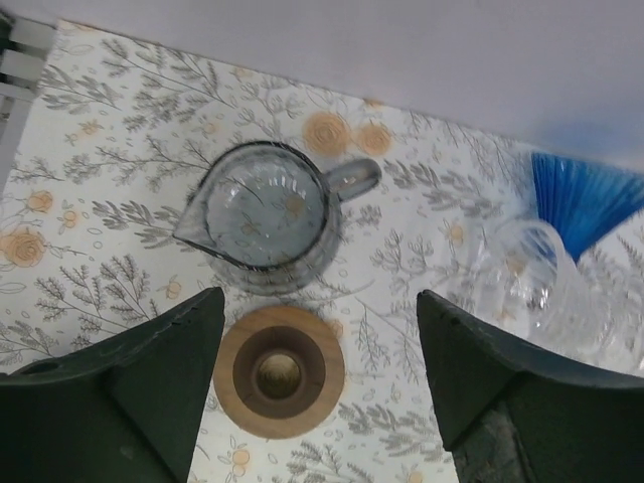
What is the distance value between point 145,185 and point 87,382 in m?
0.283

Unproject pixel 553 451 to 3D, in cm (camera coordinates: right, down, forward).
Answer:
(3.7, 3.3, 6.2)

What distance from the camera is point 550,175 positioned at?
31.0 centimetres

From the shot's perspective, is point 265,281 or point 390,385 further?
point 390,385

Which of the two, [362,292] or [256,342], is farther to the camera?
[362,292]

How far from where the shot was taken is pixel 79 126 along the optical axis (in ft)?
1.036

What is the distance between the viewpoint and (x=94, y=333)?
302 mm

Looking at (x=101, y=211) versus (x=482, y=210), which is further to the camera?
(x=482, y=210)

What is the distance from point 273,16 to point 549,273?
11.73 inches

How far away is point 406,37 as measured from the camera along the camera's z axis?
245 mm

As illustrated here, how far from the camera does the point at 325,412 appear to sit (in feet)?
0.978

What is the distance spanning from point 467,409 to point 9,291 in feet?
1.136

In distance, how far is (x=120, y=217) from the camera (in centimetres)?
31.2

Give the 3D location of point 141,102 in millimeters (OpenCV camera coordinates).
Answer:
(-150, -118, 321)

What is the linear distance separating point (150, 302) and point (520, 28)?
12.20 inches

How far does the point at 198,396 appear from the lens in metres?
0.118

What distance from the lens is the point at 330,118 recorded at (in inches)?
13.08

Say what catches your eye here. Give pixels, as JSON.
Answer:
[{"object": "glass server", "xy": [265, 211]}, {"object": "wooden ring", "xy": [279, 369]}]
